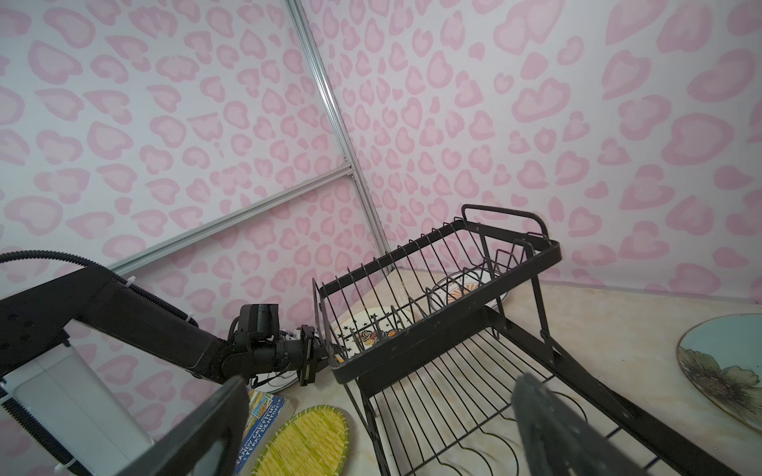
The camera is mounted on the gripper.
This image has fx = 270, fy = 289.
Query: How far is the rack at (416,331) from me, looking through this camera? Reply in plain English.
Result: Relative to the camera, the rack sits at a depth of 0.256 m.
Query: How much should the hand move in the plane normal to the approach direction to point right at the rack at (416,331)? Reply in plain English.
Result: The alignment correction needed for the rack at (416,331) in the gripper's own frame is 0.039 m right and 0.102 m down.
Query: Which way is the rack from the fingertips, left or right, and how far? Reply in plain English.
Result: Centering the tool tip on the rack calls for a sideways translation of 0.039 m right.
